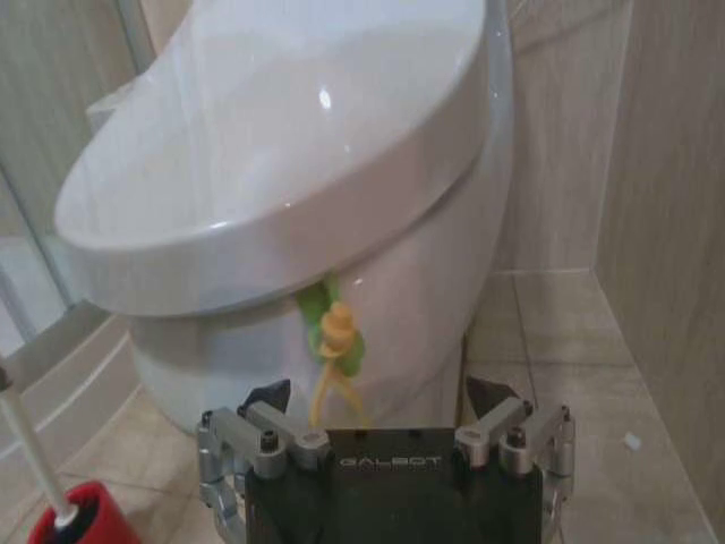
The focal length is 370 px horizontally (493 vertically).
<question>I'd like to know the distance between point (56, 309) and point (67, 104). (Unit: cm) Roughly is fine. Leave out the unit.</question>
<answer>33</answer>
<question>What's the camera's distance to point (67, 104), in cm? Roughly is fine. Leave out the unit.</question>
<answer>77</answer>
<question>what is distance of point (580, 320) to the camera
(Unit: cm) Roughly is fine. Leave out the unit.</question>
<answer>76</answer>
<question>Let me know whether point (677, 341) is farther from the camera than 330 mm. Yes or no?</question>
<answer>Yes</answer>
